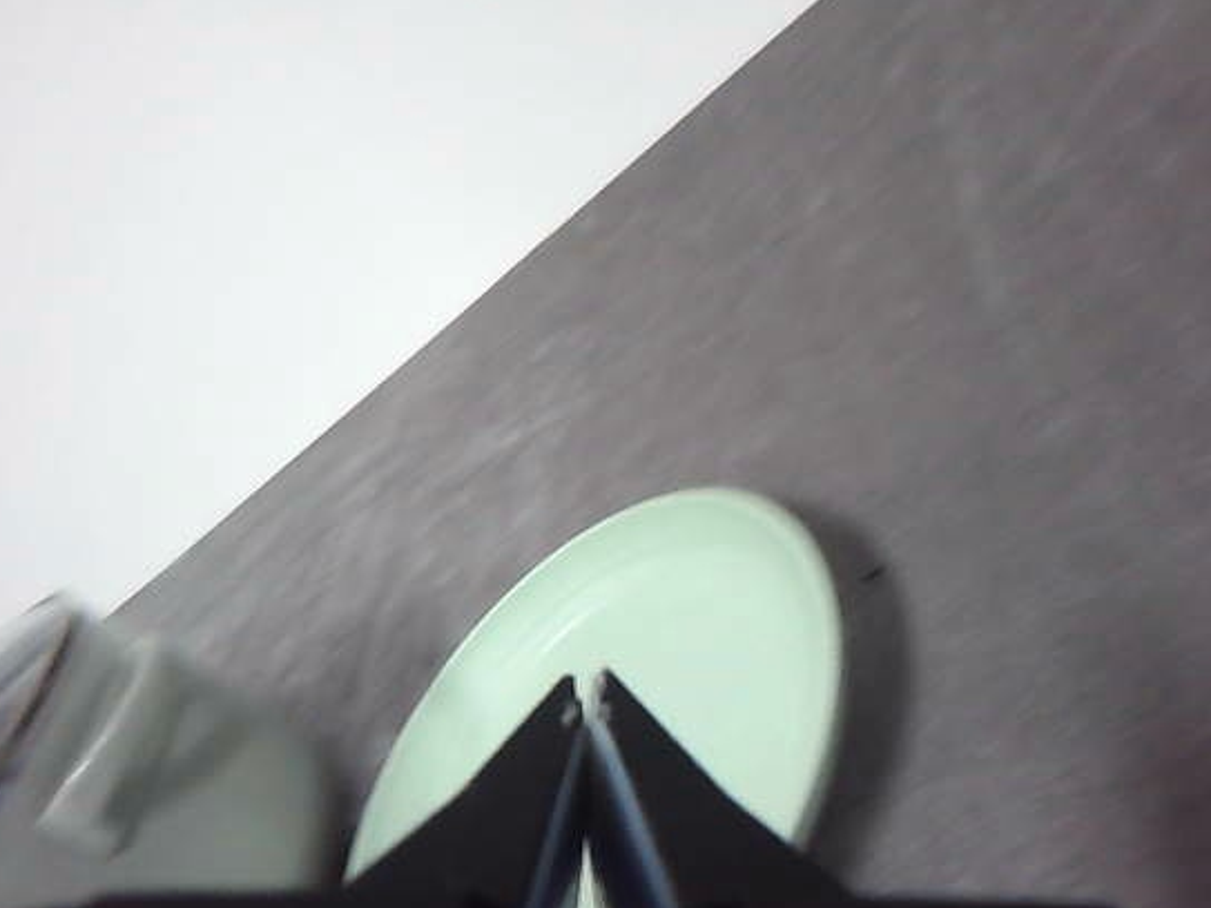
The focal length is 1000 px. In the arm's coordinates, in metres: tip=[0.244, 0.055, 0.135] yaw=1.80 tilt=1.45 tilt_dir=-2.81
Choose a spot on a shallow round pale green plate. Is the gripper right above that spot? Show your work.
Shallow round pale green plate: at (696, 592)
Where the gripper would land: below the image
Gap right in the image ≈ -0.043 m
Gap up in the image ≈ 0.178 m
Image right, in the arm's axes = (cos(yaw), sin(yaw)) = (cos(1.80), sin(1.80)) = (-0.227, 0.974)
Image up, in the arm's axes = (-sin(yaw), cos(yaw)) = (-0.974, -0.227)
Move = gap right × image right + gap up × image up = -0.043 × (-0.227, 0.974) + 0.178 × (-0.974, -0.227) = (-0.164, -0.082) m
Target = tip + move = (0.244, 0.055) + (-0.164, -0.082) = (0.080, -0.027) m
Length of the move = √((-0.164)² + (-0.082)²) = 0.183 m
Lined up (within 0.02 m)? 0.183 ≥ 0.02, so no
